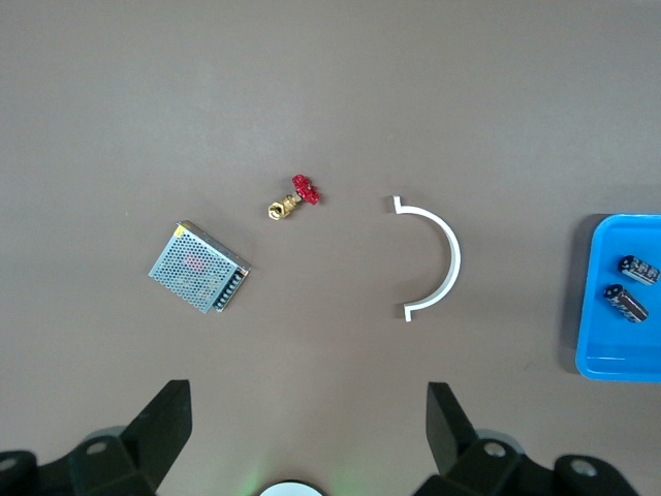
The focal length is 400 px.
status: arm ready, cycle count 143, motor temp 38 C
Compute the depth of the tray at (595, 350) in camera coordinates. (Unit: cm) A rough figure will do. about 65 centimetres
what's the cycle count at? 143 cycles
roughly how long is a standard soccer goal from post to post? It's 7.32 m wide between the posts.
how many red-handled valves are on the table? There is one.
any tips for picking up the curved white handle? Grip it across the thin bar near the middle of the curve and lift it straight up.
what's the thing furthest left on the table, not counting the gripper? a metal power supply
